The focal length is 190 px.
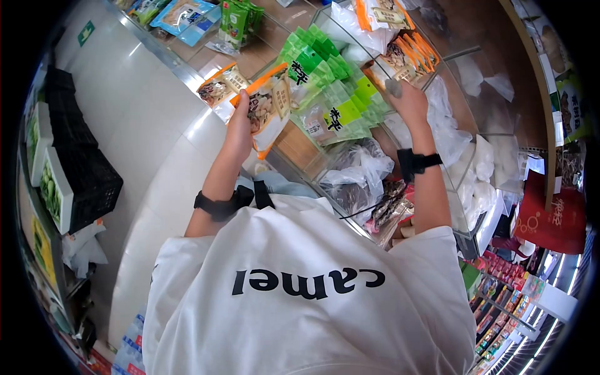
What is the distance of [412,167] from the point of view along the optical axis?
332mm

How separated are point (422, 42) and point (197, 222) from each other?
70.6cm

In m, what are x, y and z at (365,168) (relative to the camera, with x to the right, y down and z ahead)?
(0.176, -0.051, 0.556)

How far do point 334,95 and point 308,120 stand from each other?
15.9cm

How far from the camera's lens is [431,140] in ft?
0.981

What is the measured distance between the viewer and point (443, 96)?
471 mm

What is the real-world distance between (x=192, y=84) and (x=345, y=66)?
47.7 cm

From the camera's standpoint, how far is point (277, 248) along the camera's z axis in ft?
0.736

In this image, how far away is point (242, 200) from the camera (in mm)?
319

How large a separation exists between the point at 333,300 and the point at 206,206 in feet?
0.740

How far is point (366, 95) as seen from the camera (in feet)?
1.361

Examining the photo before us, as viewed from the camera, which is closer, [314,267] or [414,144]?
[314,267]

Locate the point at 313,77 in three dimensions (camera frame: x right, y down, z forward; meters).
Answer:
(0.016, -0.264, 0.418)

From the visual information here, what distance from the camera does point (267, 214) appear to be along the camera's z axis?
290mm

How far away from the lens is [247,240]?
23.1 cm

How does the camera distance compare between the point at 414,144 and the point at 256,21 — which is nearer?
the point at 414,144

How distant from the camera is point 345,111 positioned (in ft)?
1.409

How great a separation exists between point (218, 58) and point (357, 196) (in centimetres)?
65.4

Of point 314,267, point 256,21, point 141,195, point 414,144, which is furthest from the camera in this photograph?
point 141,195

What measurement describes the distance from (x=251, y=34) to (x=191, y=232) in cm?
62.9

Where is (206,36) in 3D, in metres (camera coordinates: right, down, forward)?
(-0.350, -0.527, 0.452)

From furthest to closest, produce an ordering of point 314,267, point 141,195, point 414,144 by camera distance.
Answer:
point 141,195
point 414,144
point 314,267
